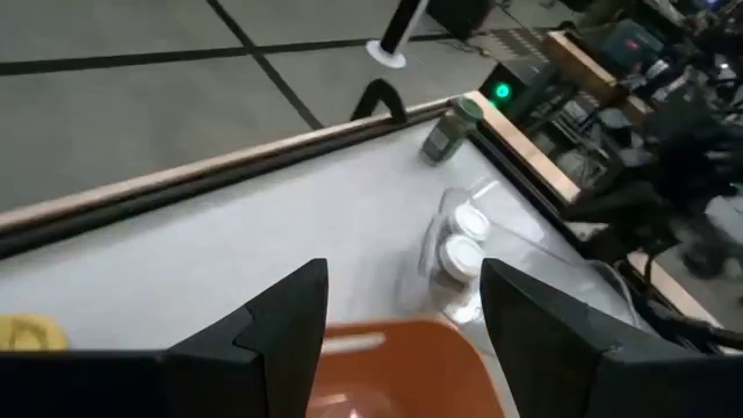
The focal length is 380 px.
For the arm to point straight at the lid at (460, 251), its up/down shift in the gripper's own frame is 0.101 meters down.
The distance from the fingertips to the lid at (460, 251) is 0.257 meters.
